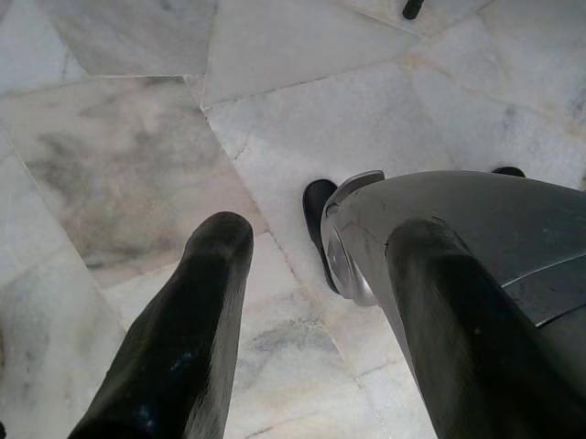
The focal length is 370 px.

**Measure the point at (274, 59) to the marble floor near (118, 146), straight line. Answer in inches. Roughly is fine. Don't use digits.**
Eleven inches

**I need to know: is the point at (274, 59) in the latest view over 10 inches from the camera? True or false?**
True

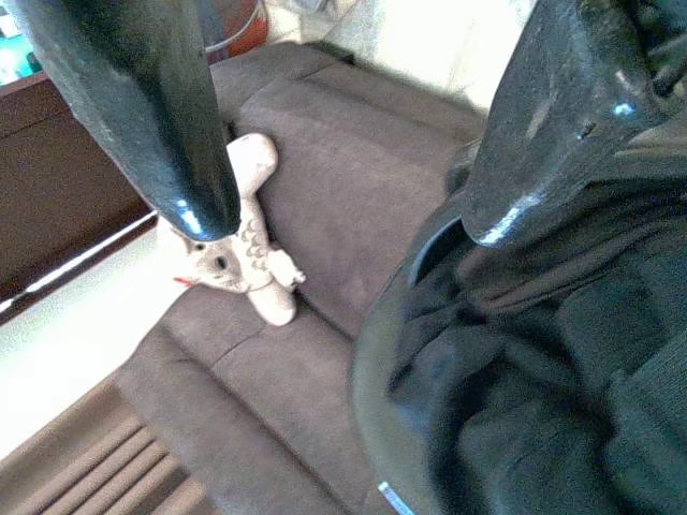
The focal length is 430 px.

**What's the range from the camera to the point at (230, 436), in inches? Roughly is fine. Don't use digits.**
Thirty-five inches

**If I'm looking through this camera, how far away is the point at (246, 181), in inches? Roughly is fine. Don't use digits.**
Twenty-eight inches

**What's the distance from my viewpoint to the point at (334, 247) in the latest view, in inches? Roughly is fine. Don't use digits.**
Twenty-nine inches

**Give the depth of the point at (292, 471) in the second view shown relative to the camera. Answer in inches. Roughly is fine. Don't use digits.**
Thirty-four inches

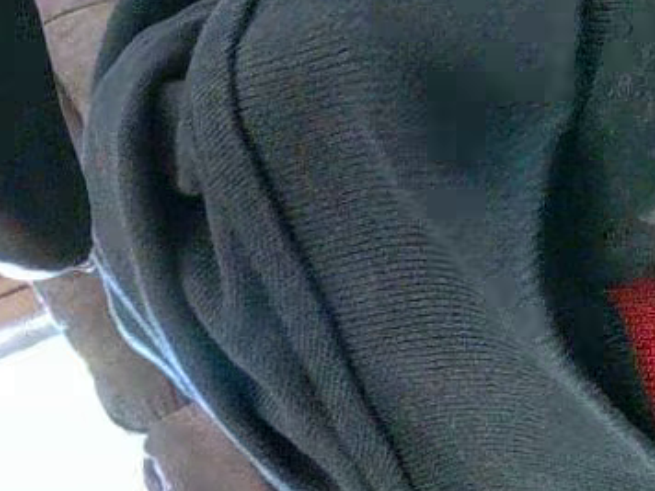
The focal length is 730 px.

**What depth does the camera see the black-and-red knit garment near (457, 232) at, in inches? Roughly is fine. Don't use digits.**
Four inches

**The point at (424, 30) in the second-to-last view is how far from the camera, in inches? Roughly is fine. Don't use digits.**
Thirty-one inches

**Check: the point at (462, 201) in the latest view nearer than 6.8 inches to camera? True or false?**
True

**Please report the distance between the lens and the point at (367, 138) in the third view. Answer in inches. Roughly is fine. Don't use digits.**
Four inches

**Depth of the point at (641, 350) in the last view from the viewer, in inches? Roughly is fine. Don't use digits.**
Four inches

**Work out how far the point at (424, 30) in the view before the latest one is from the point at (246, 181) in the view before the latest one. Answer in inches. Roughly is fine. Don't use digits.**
Seventeen inches

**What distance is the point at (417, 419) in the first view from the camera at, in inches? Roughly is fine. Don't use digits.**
Twenty-five inches

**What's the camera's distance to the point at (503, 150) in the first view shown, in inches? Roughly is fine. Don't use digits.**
Twenty-three inches

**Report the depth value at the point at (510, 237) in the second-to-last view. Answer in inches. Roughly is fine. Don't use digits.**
Four inches

